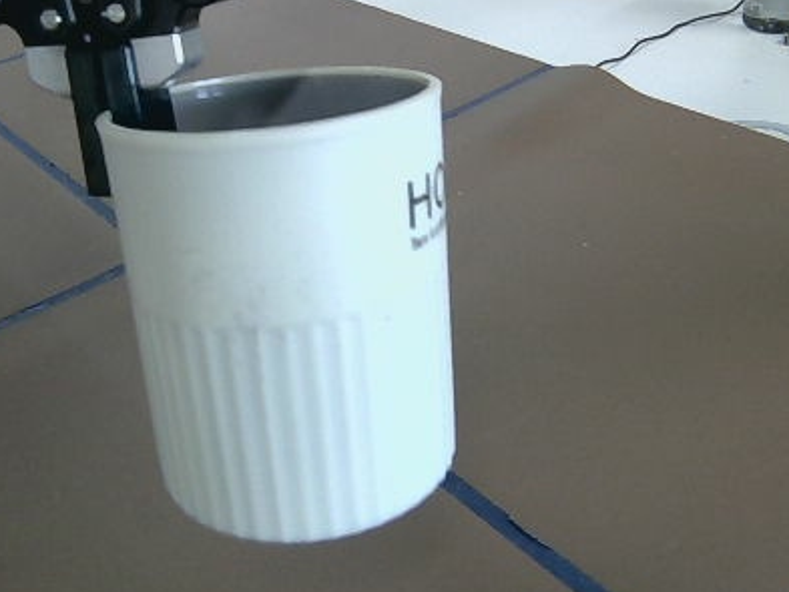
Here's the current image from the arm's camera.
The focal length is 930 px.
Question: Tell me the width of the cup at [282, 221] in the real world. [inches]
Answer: 3.2 inches

